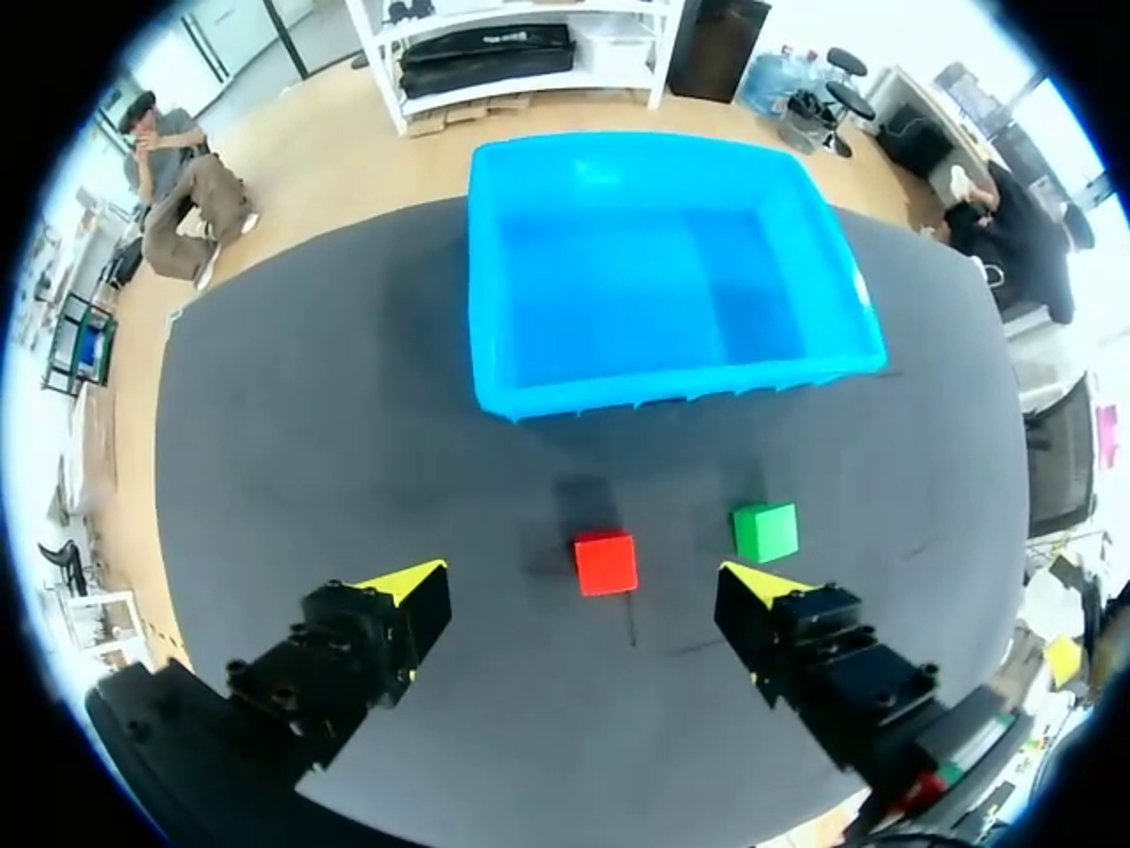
The red cube at (608, 562) is approximately 31 mm in width.
The camera is separated from the green cube at (767, 530) by 187 mm.
